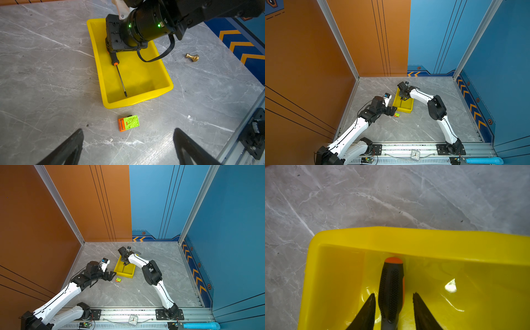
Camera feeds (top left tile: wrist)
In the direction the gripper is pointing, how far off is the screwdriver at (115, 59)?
22.7 cm
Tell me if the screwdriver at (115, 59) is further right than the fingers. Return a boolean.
false
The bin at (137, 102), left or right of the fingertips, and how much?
right 1.9 cm
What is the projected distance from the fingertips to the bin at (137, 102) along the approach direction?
10.1 cm
